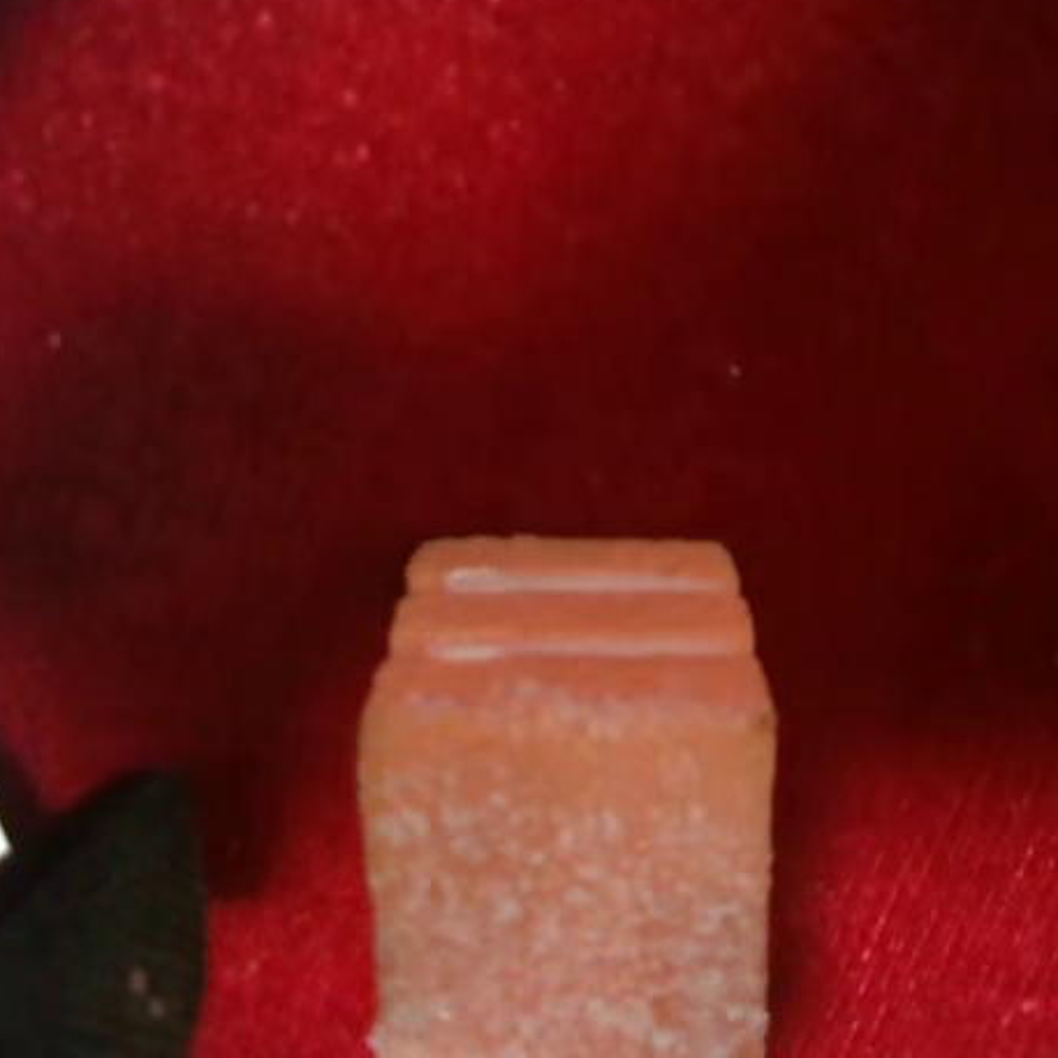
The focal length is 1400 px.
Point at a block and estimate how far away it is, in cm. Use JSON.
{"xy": [568, 739], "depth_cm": 9.5}
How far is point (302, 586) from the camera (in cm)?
12.1
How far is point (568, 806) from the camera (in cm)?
9.6
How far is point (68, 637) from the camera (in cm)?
12.1
